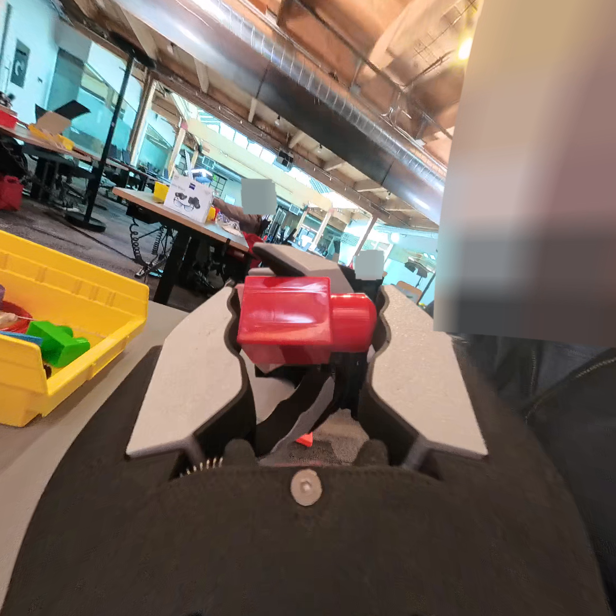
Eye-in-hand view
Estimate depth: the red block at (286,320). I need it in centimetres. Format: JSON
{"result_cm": 10.4}

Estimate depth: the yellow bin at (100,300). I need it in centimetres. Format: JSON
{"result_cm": 39.9}

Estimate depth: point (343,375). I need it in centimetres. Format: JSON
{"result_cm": 19.8}

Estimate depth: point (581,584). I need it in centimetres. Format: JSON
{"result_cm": 4.1}

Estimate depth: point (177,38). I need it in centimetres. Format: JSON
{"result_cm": 314.1}

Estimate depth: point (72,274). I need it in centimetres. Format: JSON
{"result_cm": 38.5}

